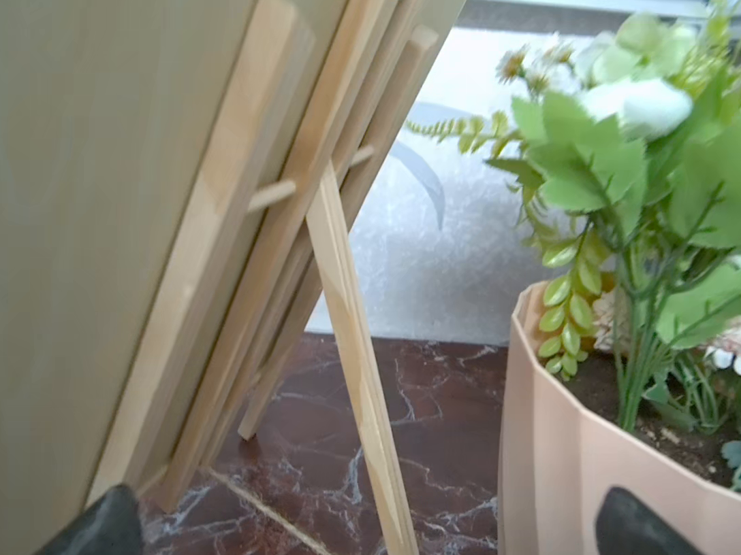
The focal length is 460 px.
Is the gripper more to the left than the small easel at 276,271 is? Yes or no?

no

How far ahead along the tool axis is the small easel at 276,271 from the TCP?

approximately 11.9 centimeters

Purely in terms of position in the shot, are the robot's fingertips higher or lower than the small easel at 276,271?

lower

